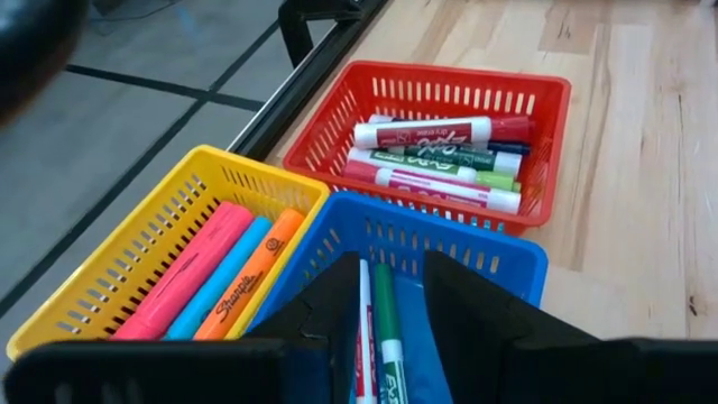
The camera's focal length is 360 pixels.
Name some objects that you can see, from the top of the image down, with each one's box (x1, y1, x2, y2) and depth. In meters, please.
- red plastic basket: [284, 62, 571, 235], 0.282 m
- pink marker: [355, 116, 533, 149], 0.244 m
- green marker: [388, 145, 523, 177], 0.250 m
- yellow plastic basket: [7, 146, 329, 360], 0.210 m
- green marker: [347, 147, 477, 184], 0.260 m
- pink marker: [344, 160, 521, 214], 0.223 m
- blue plastic basket: [249, 192, 547, 403], 0.207 m
- pink highlighter: [110, 202, 254, 340], 0.236 m
- orange highlighter: [194, 209, 304, 340], 0.199 m
- blue highlighter: [164, 217, 273, 340], 0.212 m
- green marker: [375, 264, 408, 404], 0.198 m

